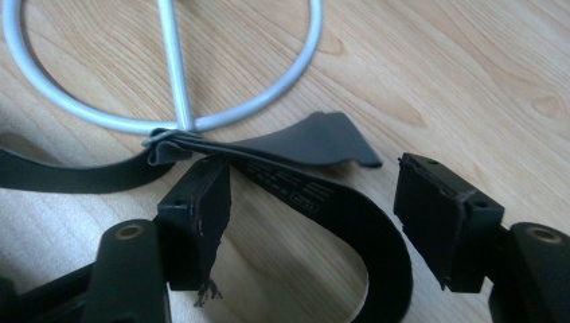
What's the camera depth reading for the spot at pixel (530,108)? -> 14.2 cm
What's the camera depth reading for the spot at pixel (77,154)? -> 11.1 cm
What's the camera depth reading for the spot at pixel (118,233)? -> 6.2 cm
What's the camera depth reading for the spot at pixel (257,168)? -> 9.0 cm
What's the camera depth reading for the spot at pixel (418,109)? -> 13.5 cm
What's the camera depth reading for the spot at pixel (494,207)? -> 6.3 cm
